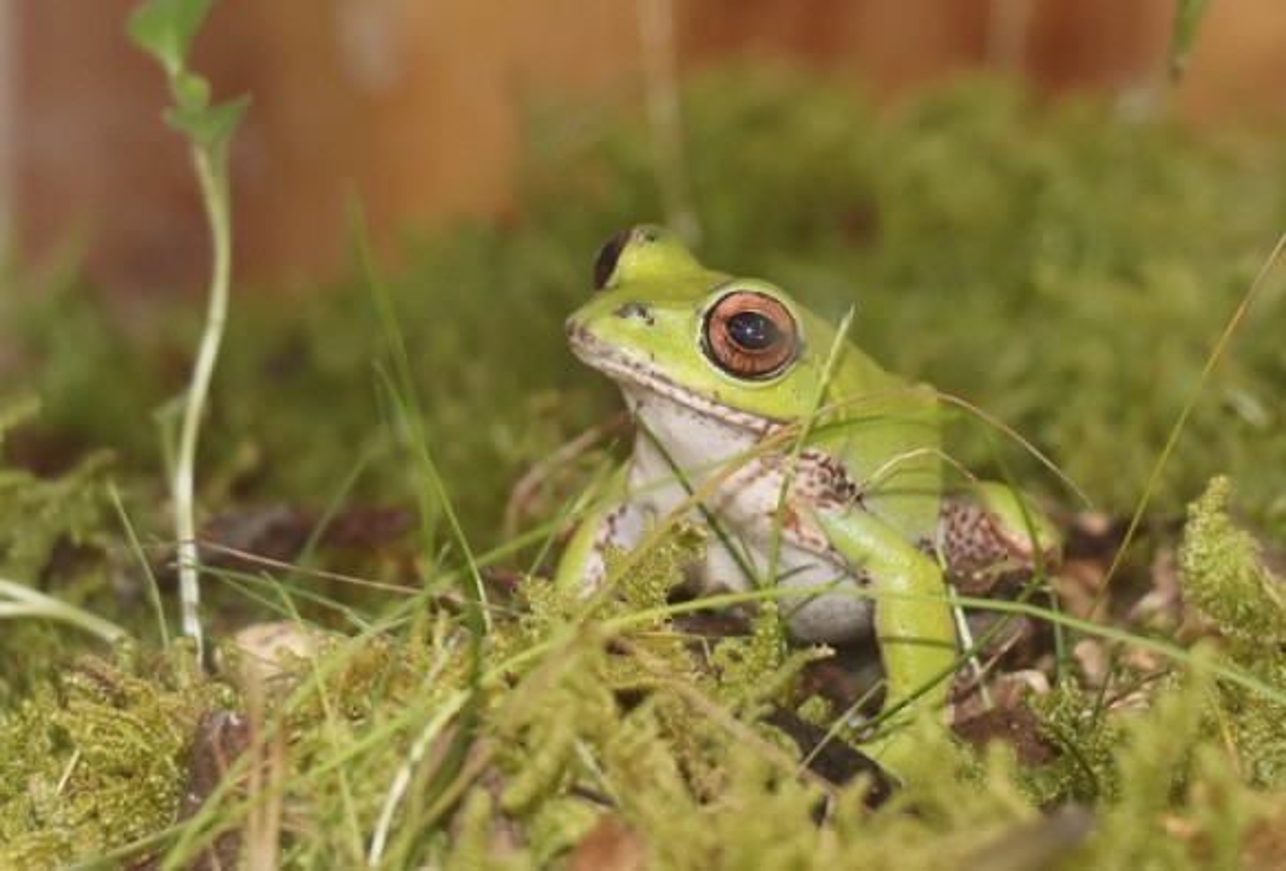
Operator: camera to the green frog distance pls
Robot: Roughly 0.21 metres from the viewpoint.
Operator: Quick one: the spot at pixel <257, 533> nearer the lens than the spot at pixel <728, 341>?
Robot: no
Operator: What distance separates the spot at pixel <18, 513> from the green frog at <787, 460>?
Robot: 0.08 metres
